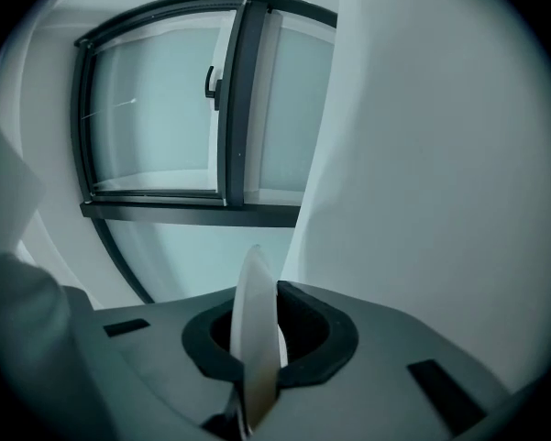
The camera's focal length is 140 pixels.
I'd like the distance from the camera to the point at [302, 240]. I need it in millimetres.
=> 193 mm
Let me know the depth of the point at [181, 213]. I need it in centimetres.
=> 48.4 cm
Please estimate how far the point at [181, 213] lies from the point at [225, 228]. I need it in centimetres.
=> 21.9 cm
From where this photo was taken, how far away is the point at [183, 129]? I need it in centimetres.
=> 40.9 cm
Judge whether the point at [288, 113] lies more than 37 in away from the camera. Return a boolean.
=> False
